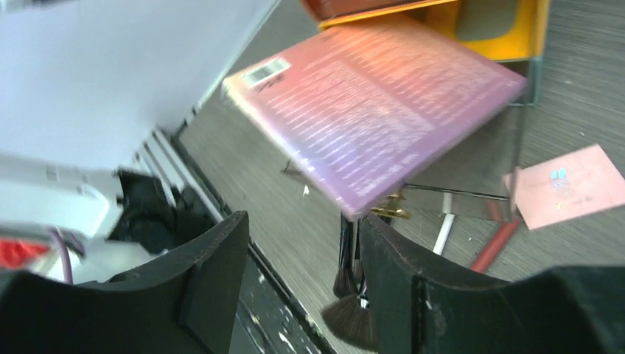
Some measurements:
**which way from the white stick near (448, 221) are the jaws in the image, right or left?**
left

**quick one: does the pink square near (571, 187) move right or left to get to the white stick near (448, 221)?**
left

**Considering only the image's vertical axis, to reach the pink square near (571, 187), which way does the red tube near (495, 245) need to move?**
up

